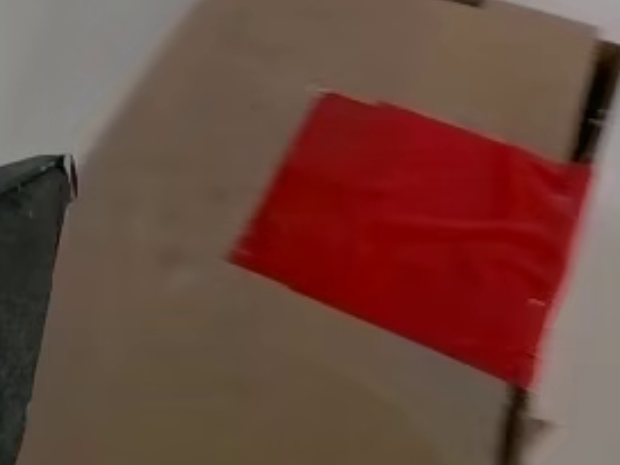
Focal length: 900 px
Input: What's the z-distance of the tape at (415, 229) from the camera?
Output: ~0.162 m.
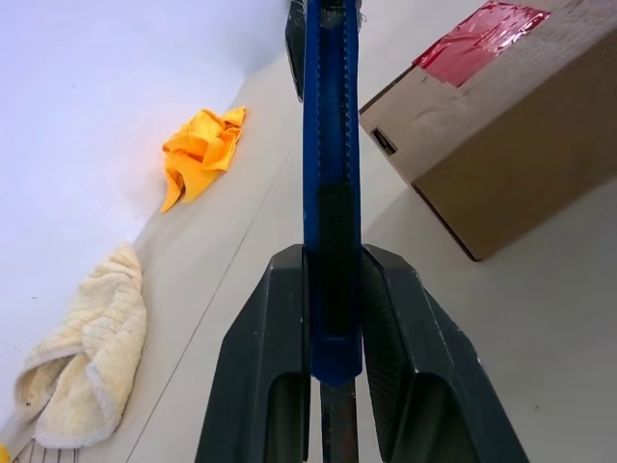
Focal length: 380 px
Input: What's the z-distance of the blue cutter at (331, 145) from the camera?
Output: ~0.093 m.
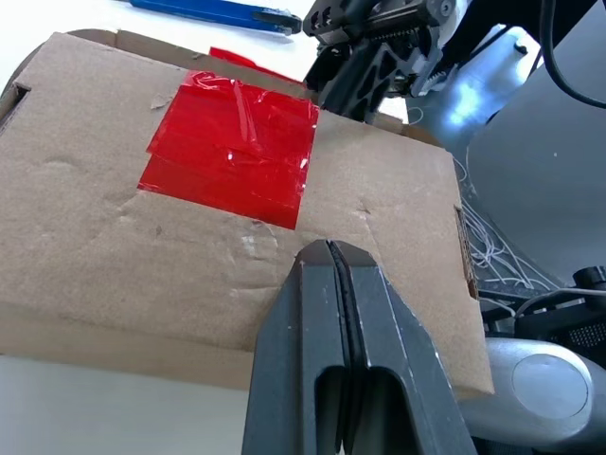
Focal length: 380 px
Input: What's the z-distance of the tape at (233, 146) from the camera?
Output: ~0.117 m.
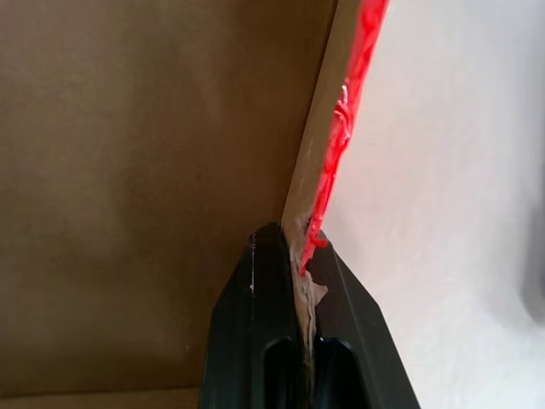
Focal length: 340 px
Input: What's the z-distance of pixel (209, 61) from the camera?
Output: ~0.092 m.
